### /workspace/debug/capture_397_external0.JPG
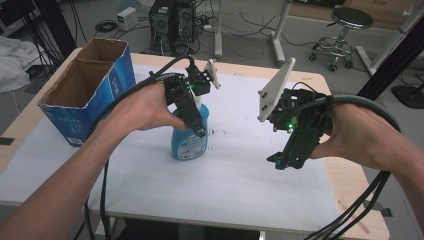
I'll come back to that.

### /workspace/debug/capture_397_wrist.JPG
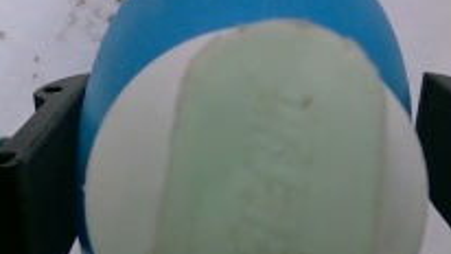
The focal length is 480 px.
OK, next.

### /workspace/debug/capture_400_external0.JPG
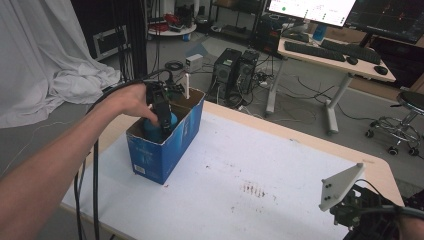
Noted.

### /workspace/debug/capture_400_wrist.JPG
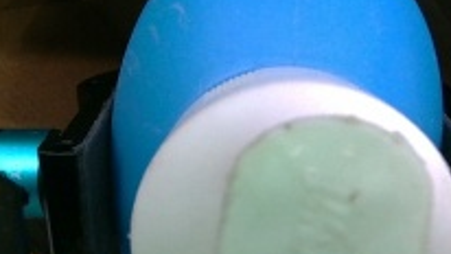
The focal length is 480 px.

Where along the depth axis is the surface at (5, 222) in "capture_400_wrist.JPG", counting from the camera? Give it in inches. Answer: ~2.6 inches
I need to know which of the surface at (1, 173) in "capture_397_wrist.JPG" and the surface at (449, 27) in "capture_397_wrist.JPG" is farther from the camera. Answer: The surface at (449, 27) in "capture_397_wrist.JPG"
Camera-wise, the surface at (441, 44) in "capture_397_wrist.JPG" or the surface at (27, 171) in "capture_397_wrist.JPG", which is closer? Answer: The surface at (27, 171) in "capture_397_wrist.JPG"
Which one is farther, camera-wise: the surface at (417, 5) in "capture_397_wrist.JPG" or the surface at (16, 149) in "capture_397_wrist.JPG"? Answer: The surface at (417, 5) in "capture_397_wrist.JPG"
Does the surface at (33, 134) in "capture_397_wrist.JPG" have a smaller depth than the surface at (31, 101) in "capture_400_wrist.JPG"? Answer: Yes
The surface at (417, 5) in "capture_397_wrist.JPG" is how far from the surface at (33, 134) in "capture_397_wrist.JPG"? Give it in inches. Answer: ~8.1 inches
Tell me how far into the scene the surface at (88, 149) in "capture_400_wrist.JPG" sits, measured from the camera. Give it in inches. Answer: ~3.1 inches
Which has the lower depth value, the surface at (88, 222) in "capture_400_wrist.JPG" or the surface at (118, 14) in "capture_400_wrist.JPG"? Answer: The surface at (88, 222) in "capture_400_wrist.JPG"
